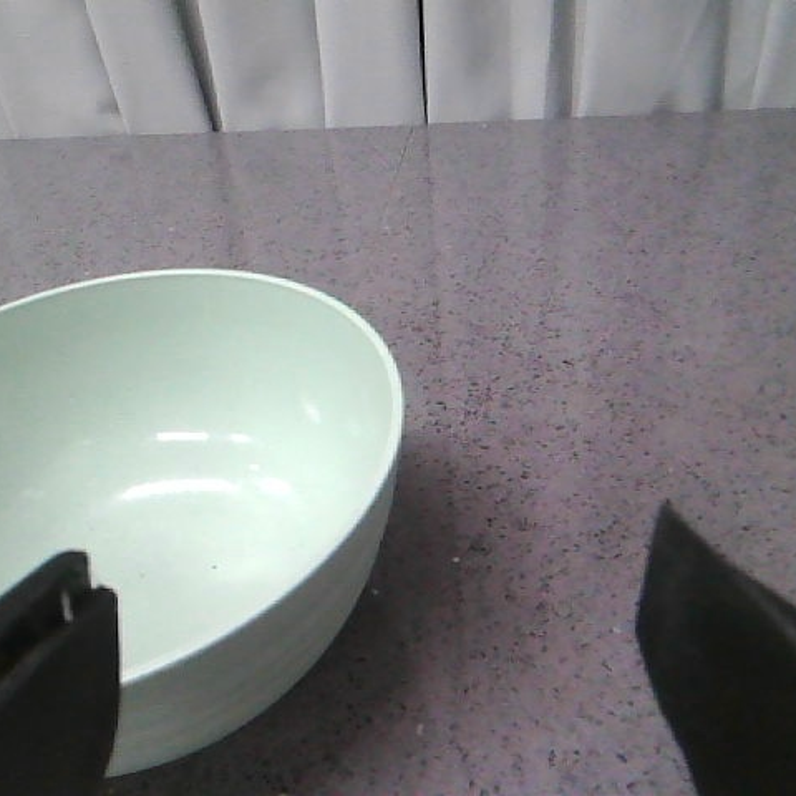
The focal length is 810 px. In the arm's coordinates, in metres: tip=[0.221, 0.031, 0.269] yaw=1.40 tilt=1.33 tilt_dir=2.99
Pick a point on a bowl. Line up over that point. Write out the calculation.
Bowl: pixel (186, 427)
Where the gripper would land: below the picture
Offset right in the picture ≈ -0.092 m
Offset up in the picture ≈ 0.204 m
Picture right, in the arm's axes = (cos(yaw), sin(yaw)) = (cos(1.40), sin(1.40)) = (0.170, 0.985)
Picture up, in the arm's axes = (-sin(yaw), cos(yaw)) = (-0.985, 0.170)
Move = offset right × picture right + offset up × picture up = -0.092 × (0.170, 0.985) + 0.204 × (-0.985, 0.170) = (-0.217, -0.056) m
Target = tip + move = (0.221, 0.031) + (-0.217, -0.056) = (0.004, -0.025) m
Distance to move = √((-0.217)² + (-0.056)²) = 0.224 m
Lined up to begin with (within 0.02 m)? 0.224 ≥ 0.02, so no
